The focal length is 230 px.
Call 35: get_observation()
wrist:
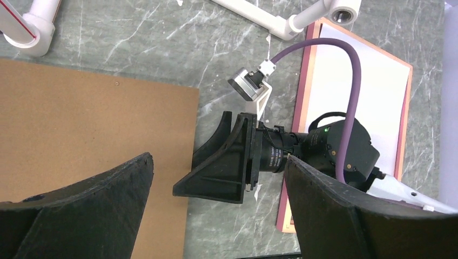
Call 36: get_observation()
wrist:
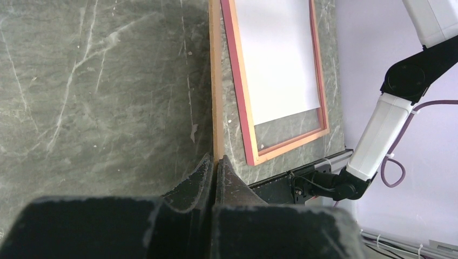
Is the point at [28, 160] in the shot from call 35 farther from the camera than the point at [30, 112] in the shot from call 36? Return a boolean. True
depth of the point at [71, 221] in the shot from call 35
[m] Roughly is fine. 0.07 m.
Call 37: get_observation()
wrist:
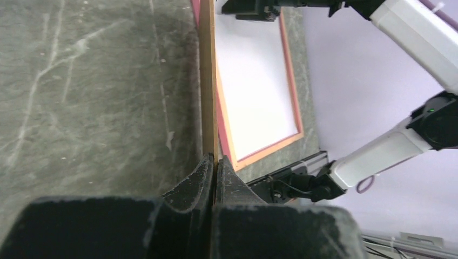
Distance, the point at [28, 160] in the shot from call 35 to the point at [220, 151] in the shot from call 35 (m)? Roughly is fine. 0.26 m.
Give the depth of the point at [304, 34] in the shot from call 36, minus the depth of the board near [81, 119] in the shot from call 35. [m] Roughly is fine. 0.31 m.
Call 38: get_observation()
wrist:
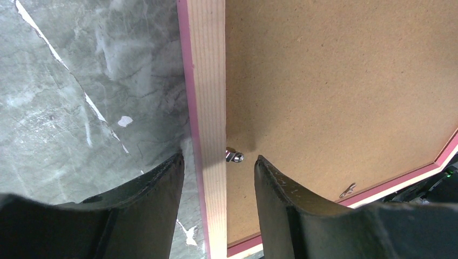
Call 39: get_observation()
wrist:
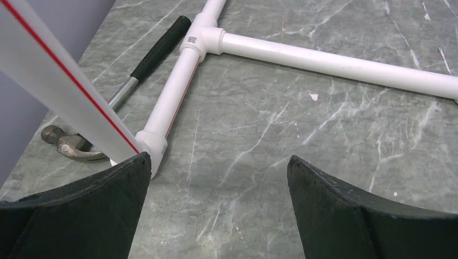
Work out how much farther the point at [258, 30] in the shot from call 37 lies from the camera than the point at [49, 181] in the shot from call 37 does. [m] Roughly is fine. 0.34 m.
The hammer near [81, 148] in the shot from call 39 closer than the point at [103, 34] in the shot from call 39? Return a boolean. True
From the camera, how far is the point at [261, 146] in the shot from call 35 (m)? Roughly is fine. 0.29 m.
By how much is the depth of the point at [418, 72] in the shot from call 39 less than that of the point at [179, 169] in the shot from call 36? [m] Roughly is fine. 0.10 m.
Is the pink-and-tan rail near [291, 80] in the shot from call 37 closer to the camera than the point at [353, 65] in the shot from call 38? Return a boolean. False
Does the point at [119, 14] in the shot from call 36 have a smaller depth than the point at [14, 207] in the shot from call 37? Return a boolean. False
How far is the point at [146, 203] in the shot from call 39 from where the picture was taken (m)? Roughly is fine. 0.23 m.
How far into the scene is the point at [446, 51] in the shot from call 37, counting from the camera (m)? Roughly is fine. 0.34 m.
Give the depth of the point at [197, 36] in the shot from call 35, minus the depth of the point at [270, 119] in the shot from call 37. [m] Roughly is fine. -0.21 m.
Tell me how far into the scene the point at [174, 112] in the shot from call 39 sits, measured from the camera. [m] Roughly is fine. 0.26 m.
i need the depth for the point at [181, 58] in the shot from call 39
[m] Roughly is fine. 0.29 m.
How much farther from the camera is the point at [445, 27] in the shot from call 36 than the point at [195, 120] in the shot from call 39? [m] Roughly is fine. 0.08 m.
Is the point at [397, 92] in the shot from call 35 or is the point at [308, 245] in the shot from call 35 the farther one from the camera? The point at [397, 92] in the shot from call 35.
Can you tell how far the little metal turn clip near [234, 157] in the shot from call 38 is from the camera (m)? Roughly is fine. 0.16 m.
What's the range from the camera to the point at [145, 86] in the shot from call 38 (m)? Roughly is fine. 0.12 m.
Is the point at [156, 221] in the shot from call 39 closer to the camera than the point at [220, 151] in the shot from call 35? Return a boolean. True
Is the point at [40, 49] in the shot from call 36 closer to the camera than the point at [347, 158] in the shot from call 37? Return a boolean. True
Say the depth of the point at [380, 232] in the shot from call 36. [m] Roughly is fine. 0.79 m.
